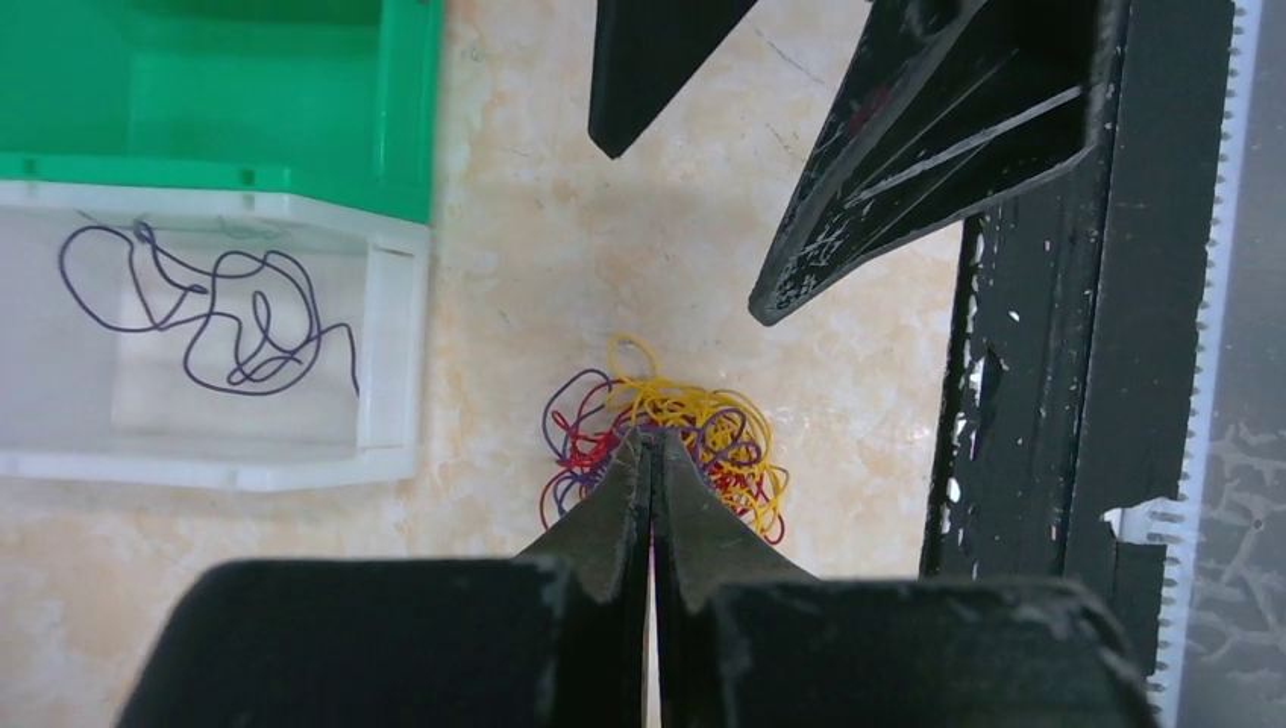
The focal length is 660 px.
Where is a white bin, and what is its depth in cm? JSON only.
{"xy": [109, 413], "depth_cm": 33.4}
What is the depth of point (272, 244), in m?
0.333
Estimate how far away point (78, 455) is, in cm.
26.4
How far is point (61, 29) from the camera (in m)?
0.300
